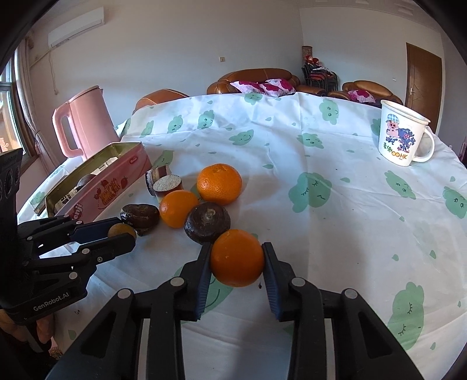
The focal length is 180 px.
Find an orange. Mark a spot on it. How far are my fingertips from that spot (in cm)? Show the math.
Where the fingertips would meet: pixel (237, 250), depth ≈ 12.9 cm
Orange: pixel (237, 257), depth ≈ 9.7 cm
Ahead = object depth - fingertip depth = 9.7 - 12.9 = -3.2 cm
Right of the fingertips ≈ 0.0 cm
Down from the fingertips ≈ -0.5 cm
Distance = √(ahead² + right² + down²) = √((-3.2)² + 0.0² + (-0.5)²) = 3.2 cm
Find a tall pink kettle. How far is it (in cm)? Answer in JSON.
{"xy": [96, 128], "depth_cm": 36.2}
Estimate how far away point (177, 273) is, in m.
0.134
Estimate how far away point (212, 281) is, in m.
0.128
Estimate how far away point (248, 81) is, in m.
2.399
